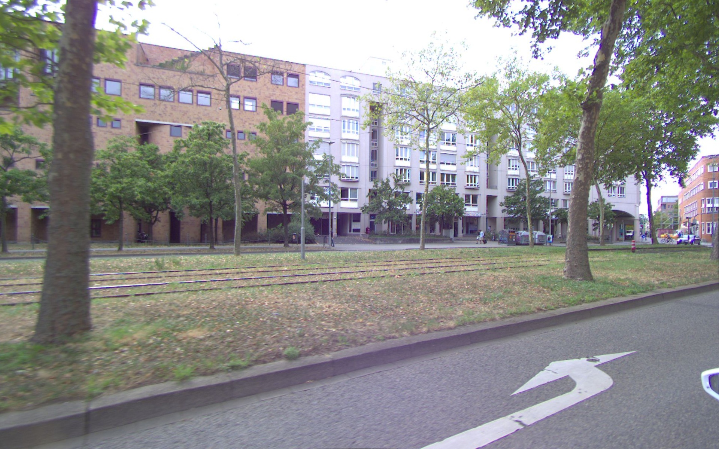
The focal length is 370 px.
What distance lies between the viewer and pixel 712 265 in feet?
39.4

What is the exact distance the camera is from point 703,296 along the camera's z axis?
796 centimetres

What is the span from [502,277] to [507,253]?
389 inches

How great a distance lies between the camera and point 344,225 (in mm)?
48845

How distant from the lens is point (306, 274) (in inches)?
416

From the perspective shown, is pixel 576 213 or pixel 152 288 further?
pixel 576 213

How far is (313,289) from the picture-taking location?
7649 mm

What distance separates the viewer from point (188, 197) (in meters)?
24.7

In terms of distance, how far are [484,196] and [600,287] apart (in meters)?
47.5

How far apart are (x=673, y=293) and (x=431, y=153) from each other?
43499 millimetres

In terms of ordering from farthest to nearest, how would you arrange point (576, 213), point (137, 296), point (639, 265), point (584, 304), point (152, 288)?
point (639, 265) → point (576, 213) → point (152, 288) → point (137, 296) → point (584, 304)

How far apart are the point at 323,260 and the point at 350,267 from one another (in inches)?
85.7

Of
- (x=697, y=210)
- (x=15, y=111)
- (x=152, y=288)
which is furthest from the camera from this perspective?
(x=697, y=210)

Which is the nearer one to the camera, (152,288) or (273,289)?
(273,289)

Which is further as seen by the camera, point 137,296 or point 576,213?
point 576,213

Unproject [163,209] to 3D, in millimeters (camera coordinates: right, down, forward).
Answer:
(-20891, -1795, 38689)

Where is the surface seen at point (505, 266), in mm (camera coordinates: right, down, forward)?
(4893, 1274, 12561)

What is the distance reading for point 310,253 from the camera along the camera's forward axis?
16.5 metres

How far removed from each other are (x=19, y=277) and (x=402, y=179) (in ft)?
136

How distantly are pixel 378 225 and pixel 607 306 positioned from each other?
4311cm

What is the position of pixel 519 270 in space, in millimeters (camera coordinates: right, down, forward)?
(4584, 1203, 10733)

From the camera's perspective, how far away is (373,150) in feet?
164

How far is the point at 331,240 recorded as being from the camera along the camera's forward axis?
113 ft
